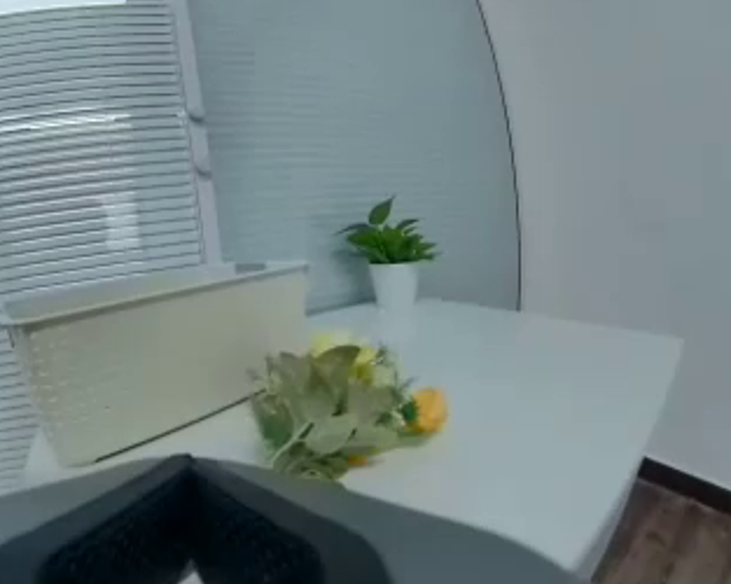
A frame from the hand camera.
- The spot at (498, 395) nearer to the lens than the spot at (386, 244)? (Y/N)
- Y
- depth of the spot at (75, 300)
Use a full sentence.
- The distance between the lens and the spot at (75, 300) is 36.5 centimeters.
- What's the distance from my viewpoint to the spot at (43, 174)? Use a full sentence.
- The spot at (43, 174) has a depth from the camera of 40.7 centimeters.
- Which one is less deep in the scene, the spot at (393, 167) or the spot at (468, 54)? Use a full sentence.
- Of the two, the spot at (393, 167) and the spot at (468, 54), the one nearest the camera is the spot at (393, 167).
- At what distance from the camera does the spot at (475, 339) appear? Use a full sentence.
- In camera coordinates, the spot at (475, 339) has a depth of 56.3 centimeters.
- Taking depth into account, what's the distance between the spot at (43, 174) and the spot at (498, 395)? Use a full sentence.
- The distance from the spot at (43, 174) to the spot at (498, 395) is 73.6 centimeters.
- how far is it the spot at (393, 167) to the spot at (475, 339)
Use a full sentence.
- The actual distance between the spot at (393, 167) and the spot at (475, 339) is close to 51.6 centimeters.
